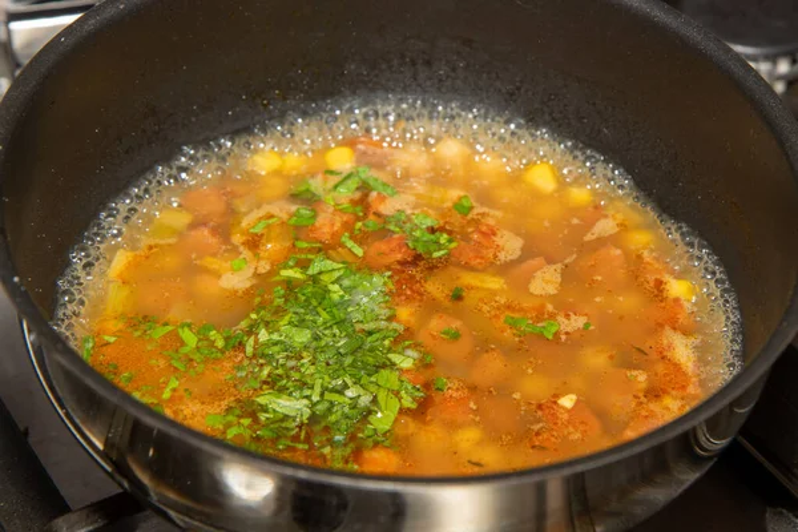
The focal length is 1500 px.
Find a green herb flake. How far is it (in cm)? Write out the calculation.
Location: (532, 327)
Edge pixels: (504, 321), (557, 330)
Span in the image = √((557 − 504)² + (330 − 321)²) = 54 px
True span ≈ 1.5 cm
Depth = focal length × true span ÷ span in the image = 1500 × 1.5 ÷ 54 = 41.7 cm
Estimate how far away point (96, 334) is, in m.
0.41
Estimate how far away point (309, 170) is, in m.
0.47
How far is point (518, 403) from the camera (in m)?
0.40
